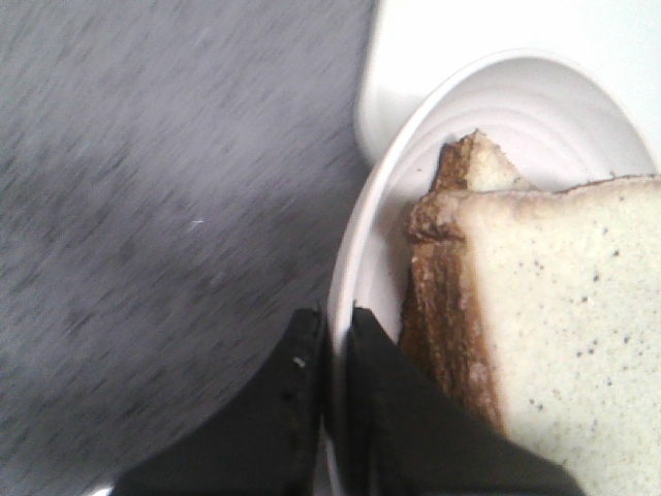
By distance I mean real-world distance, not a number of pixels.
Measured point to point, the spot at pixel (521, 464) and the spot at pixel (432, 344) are 7.5cm apart.
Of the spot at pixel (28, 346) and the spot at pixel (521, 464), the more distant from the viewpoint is the spot at pixel (28, 346).
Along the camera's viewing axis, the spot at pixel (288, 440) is 6.7cm out.
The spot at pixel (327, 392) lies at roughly 10.9cm from the camera.
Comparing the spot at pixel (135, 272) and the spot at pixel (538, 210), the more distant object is the spot at pixel (135, 272).
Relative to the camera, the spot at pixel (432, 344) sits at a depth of 13.8cm.
